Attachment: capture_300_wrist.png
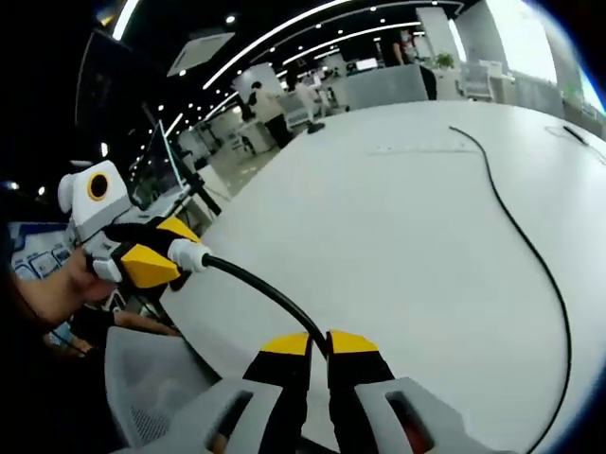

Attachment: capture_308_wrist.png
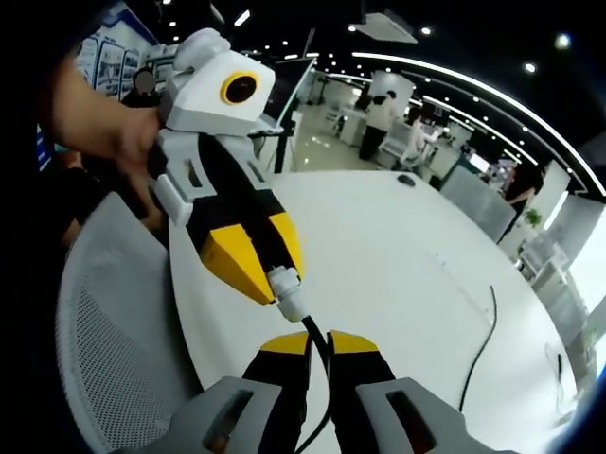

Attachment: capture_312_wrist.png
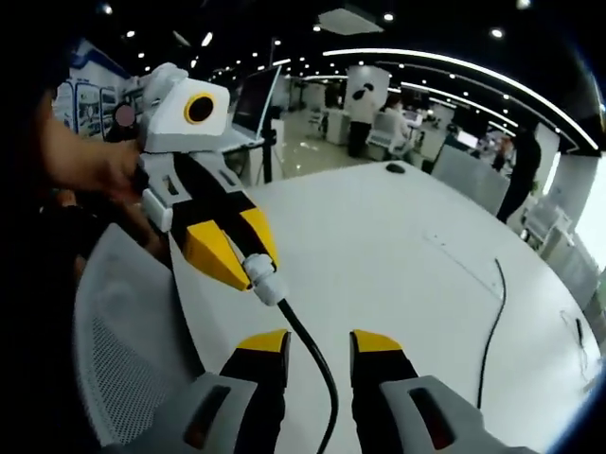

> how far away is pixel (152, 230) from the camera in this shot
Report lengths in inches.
25.0
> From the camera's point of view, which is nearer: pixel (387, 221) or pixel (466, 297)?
pixel (466, 297)
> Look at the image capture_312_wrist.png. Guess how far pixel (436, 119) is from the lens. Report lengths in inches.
158.6
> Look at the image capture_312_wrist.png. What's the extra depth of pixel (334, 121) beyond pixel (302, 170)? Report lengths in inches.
35.3
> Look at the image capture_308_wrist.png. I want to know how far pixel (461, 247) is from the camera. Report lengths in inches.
22.5
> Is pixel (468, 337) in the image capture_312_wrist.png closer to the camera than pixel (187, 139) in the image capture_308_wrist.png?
no
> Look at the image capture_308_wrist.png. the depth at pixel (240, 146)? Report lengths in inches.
5.7
